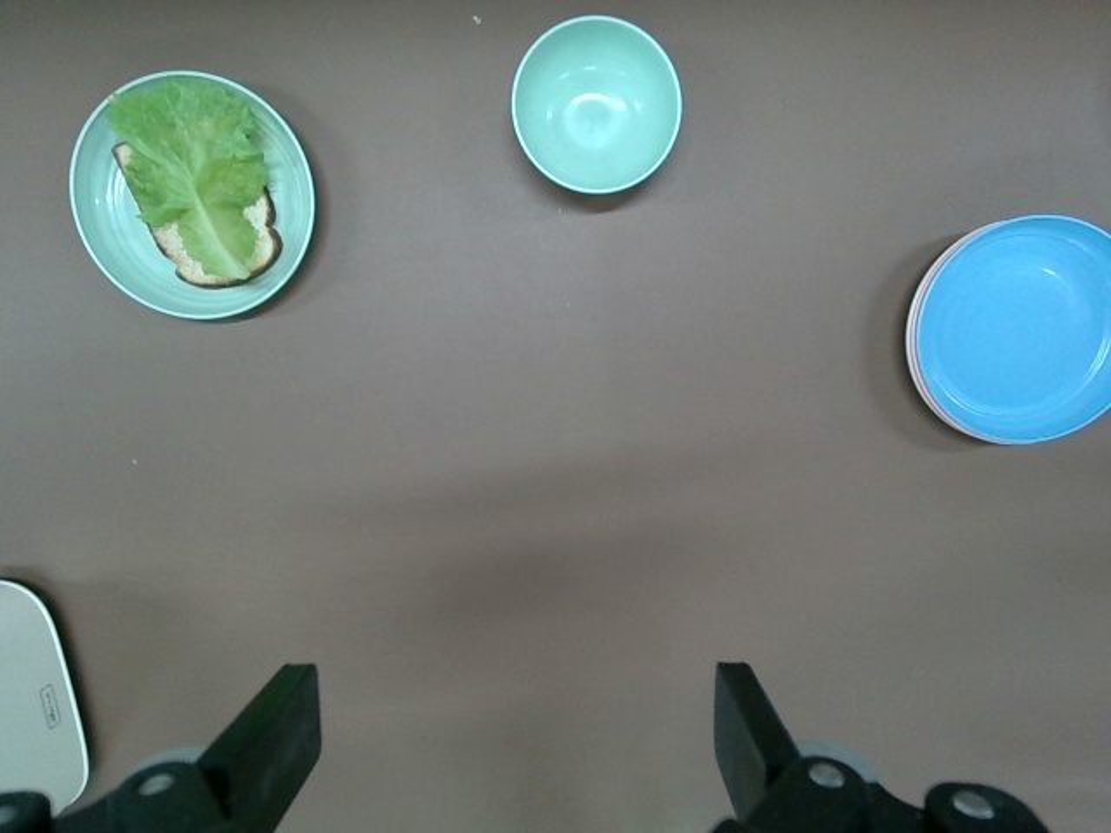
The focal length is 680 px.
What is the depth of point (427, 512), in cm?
62.3
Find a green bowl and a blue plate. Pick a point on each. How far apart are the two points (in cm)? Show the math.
Green bowl: at (596, 85), depth ≈ 56.4 cm
Blue plate: at (1012, 328), depth ≈ 61.0 cm
Gap across the image ≈ 43.2 cm
Depth gap = 61.0 - 56.4 = 4.6 cm
Straight-line distance = sqrt(gap across the image^2 + depth gap^2) = sqrt(43.2^2 + 4.6^2) = 43.4 cm
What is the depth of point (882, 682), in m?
0.662
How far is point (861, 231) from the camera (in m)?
0.601
